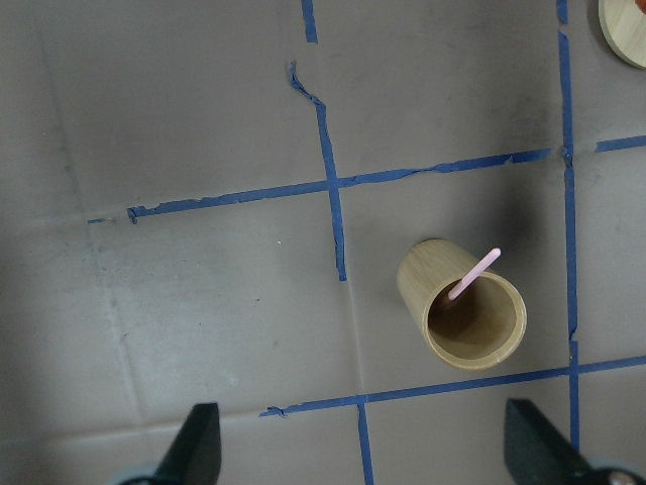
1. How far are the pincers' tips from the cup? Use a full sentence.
The gap between the jaw tips and the cup is about 11.4 inches.
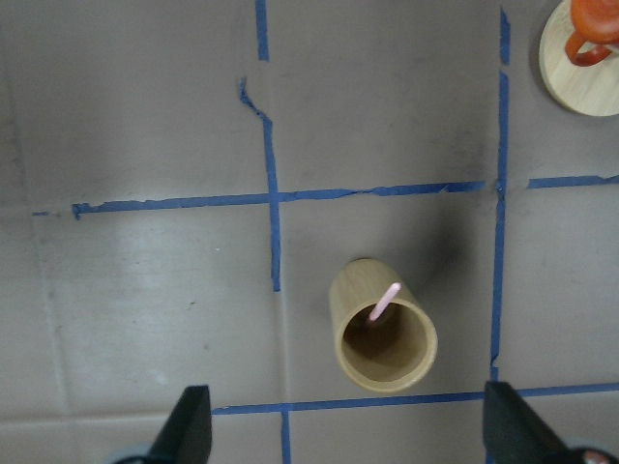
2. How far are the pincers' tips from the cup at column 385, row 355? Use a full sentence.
The gap between the jaw tips and the cup at column 385, row 355 is about 10.6 inches.
